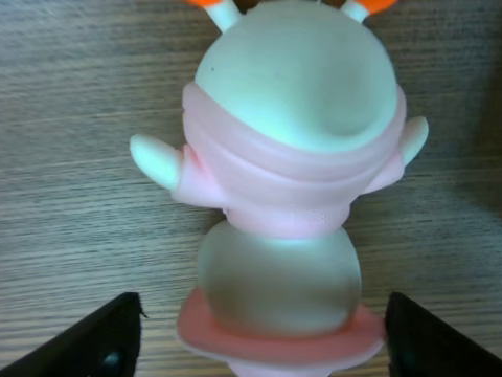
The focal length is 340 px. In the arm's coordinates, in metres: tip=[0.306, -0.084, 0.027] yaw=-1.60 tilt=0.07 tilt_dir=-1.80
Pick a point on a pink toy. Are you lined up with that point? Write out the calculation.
Pink toy: at (302, 141)
Going straight down, the gripper lands at: (261, 309)
Error right in the picture: about 0.007 m
Error up in the picture: about 0.052 m
Picture right, in the arm's axes = (cos(yaw), sin(yaw)) = (cos(-1.60), sin(-1.60)) = (-0.029, -1.000)
Picture up, in the arm's axes = (-sin(yaw), cos(yaw)) = (1.000, -0.029)
Move = error right * picture right + error up * picture up = 0.007 * (-0.029, -1.000) + 0.052 * (1.000, -0.029) = (0.052, -0.009) m
Goal = tip + move = (0.306, -0.084) + (0.052, -0.009) = (0.358, -0.093) m
Distance to move = sqrt(0.052^2 + (-0.009)^2) = 0.053 m
Lined up (within 0.02 m)? 0.053 >= 0.02, so no
